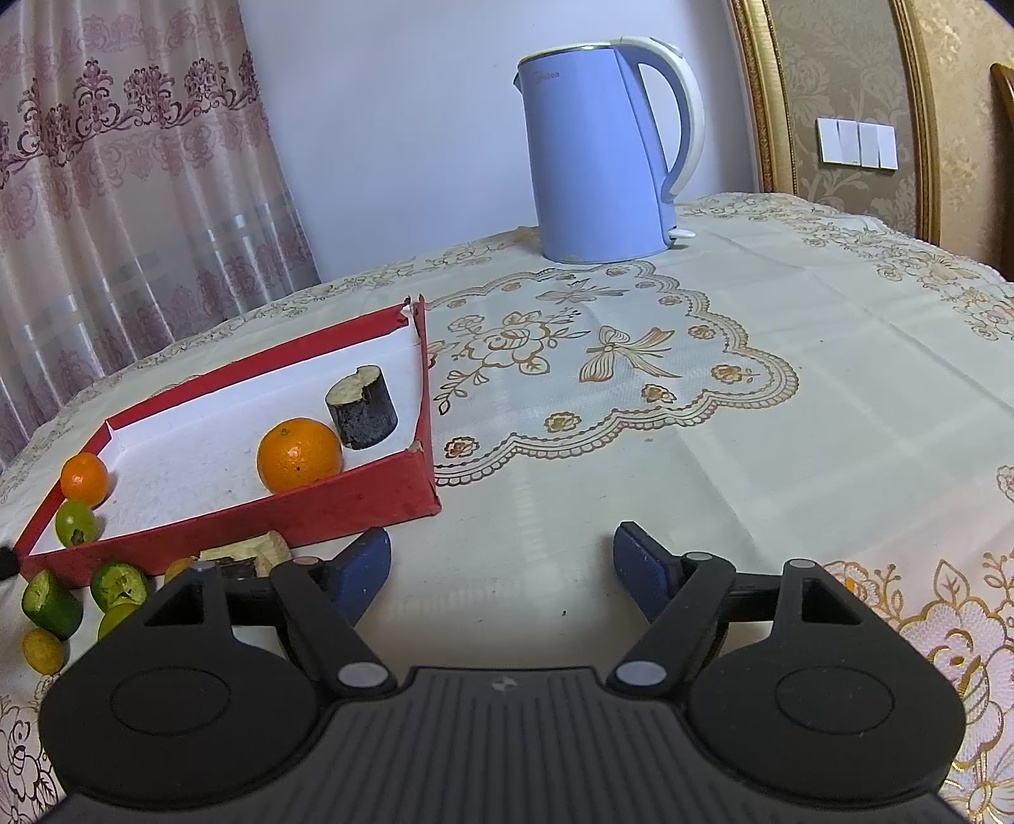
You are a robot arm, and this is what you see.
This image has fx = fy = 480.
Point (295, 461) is 0.027 meters above the table.
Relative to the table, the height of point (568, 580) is 0.000 meters.
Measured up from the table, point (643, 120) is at 0.135 meters.
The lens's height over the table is 0.134 meters.
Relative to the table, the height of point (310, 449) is 0.028 meters.
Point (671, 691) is 0.071 meters above the table.
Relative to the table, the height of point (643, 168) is 0.086 meters.
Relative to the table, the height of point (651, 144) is 0.109 meters.
